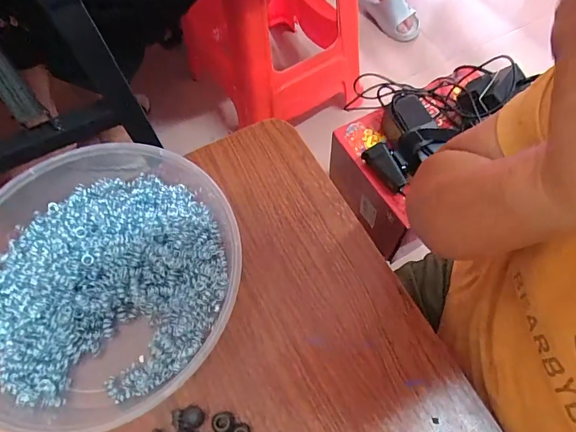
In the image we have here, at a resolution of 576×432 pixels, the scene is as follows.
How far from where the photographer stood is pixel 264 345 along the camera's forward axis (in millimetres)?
314

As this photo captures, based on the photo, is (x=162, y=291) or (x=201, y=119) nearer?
(x=162, y=291)

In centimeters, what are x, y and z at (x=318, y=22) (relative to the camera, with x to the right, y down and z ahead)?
(8.7, -54.2, 110.5)

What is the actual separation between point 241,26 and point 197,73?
24.1cm

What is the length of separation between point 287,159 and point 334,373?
201mm

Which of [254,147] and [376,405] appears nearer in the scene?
[376,405]

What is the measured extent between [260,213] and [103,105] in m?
0.245

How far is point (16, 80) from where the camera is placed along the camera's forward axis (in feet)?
1.398

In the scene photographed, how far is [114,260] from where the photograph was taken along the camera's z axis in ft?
1.019

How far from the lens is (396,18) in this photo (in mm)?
1408

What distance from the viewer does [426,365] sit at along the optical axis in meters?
0.299

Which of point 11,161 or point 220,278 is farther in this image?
point 11,161

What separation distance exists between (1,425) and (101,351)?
7.3 centimetres

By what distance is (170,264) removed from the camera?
315mm

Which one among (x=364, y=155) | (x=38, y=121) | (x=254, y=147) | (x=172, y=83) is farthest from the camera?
(x=172, y=83)

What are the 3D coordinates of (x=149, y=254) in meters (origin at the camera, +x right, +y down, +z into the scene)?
(-0.109, 0.031, 0.314)

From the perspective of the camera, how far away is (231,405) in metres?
0.298

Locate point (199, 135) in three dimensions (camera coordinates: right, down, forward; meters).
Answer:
(-0.241, -0.219, 1.083)

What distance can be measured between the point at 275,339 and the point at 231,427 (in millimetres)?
68

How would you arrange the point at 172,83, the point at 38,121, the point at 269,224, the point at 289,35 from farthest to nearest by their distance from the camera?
the point at 289,35 → the point at 172,83 → the point at 38,121 → the point at 269,224

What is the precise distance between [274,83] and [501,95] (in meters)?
0.535

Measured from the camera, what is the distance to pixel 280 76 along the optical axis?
0.921m

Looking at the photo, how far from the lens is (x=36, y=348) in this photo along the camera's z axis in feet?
0.992
